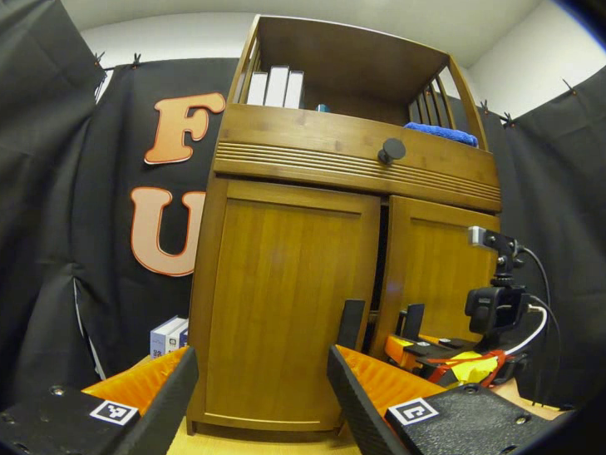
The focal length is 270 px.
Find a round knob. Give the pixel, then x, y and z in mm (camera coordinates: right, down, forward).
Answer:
[393,150], at (145, -133, 385)

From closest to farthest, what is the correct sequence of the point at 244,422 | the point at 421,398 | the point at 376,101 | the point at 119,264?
1. the point at 421,398
2. the point at 244,422
3. the point at 119,264
4. the point at 376,101

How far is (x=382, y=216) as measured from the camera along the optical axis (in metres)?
0.42

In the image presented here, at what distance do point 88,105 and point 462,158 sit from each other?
3.998 feet

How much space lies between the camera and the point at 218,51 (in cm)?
102.2

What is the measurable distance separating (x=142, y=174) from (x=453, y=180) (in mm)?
884

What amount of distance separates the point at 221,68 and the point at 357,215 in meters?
0.90

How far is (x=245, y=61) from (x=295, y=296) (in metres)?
0.56

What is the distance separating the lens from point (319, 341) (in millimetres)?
383

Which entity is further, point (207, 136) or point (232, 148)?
point (207, 136)

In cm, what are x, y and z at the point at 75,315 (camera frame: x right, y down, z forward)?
(-76.6, 36.1, 61.7)

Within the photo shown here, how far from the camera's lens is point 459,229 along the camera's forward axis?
0.42 metres

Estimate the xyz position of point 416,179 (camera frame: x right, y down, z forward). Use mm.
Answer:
(195, -91, 419)

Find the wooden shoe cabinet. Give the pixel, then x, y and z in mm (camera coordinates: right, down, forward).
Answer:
(234,316), at (-100, 153, 370)

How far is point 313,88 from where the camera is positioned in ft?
2.76

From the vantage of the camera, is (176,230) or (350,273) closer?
(350,273)

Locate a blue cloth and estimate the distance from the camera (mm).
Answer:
(441, 133), 473 mm

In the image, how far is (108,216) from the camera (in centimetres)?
73.6

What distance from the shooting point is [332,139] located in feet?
1.37

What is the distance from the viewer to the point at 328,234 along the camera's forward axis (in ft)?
1.31
